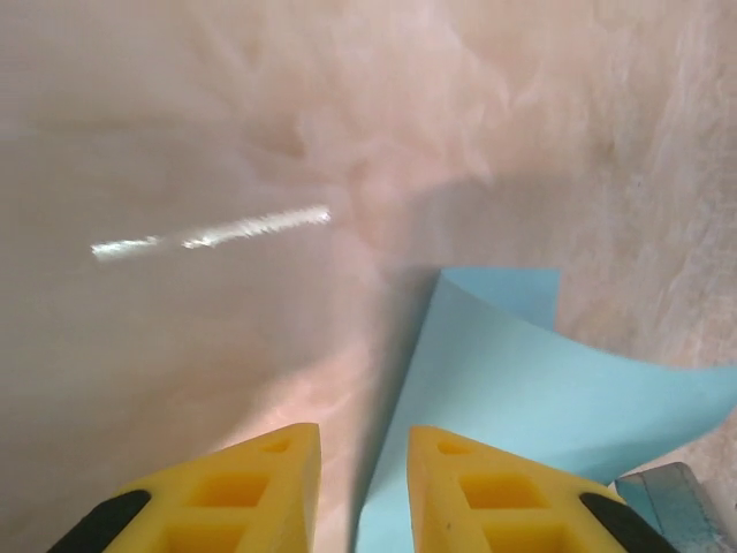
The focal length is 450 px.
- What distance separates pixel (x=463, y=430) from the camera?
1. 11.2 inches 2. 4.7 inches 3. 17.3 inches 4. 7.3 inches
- 2. 4.7 inches
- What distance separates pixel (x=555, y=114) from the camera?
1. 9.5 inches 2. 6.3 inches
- 2. 6.3 inches
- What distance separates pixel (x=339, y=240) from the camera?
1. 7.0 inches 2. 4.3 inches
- 2. 4.3 inches
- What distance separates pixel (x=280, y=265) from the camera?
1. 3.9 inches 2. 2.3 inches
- 1. 3.9 inches
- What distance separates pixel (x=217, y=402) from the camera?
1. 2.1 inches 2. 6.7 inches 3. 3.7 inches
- 3. 3.7 inches
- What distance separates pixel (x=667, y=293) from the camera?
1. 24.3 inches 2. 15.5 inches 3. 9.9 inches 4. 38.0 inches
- 3. 9.9 inches
